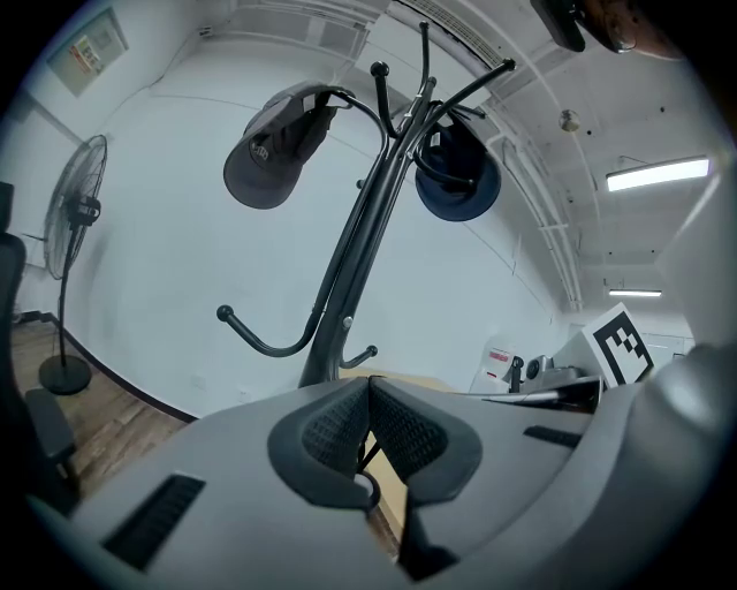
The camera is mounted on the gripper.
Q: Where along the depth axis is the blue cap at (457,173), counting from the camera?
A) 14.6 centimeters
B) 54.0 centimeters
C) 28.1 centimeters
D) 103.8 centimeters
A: C
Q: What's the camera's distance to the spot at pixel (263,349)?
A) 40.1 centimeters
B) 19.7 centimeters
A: B
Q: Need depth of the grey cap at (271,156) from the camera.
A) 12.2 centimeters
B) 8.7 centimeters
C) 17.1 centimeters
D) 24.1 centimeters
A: D
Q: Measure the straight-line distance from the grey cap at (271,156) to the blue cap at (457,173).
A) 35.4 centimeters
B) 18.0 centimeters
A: A
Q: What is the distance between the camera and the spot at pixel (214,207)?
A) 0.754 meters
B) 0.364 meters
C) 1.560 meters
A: A
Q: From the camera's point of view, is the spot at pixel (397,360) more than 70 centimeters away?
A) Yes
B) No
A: A
